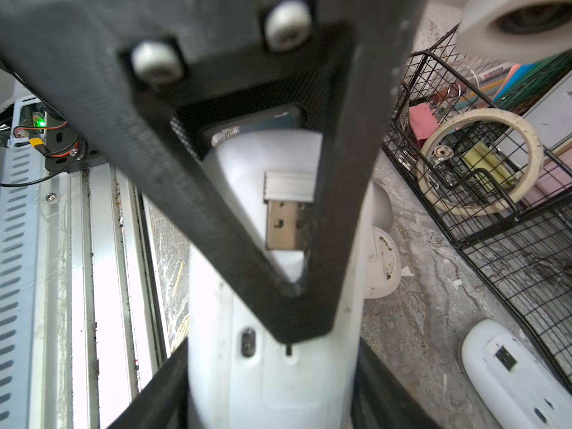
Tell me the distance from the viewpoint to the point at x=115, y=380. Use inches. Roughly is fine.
7 in.
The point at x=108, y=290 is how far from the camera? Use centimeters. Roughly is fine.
It's 22 cm away.
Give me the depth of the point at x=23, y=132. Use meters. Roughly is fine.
Close to 0.28 m.
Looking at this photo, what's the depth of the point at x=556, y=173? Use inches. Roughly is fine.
It's roughly 9 in from the lens.
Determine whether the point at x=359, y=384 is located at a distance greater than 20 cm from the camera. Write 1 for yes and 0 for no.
0
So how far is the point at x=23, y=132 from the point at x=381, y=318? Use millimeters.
My estimate is 456 mm.
